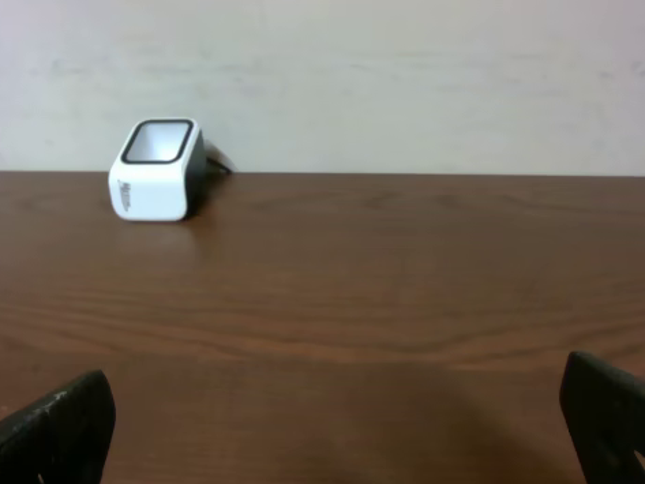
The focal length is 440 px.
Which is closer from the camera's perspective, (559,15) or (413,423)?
(413,423)

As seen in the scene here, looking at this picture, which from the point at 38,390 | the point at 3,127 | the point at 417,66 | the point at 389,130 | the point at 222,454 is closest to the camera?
the point at 222,454

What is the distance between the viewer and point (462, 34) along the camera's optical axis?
51.4cm

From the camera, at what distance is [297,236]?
18.72 inches

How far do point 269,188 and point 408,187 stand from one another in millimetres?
181

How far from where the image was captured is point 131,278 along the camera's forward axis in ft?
1.370

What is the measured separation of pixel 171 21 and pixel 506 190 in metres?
0.466

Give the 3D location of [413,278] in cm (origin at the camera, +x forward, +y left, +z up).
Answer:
(40.5, -8.4, -3.4)

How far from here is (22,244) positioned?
47.8 centimetres

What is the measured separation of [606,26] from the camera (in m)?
0.495

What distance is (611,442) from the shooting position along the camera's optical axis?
8.0 cm

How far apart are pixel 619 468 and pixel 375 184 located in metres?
0.517

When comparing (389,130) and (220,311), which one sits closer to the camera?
(220,311)

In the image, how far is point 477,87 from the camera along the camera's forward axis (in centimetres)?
54.2

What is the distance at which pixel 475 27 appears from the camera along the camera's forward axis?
20.02 inches

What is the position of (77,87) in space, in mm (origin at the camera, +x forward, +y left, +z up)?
(588, 329, 207)

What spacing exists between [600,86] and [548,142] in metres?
0.084

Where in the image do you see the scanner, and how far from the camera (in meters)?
[158,169], 0.482 meters
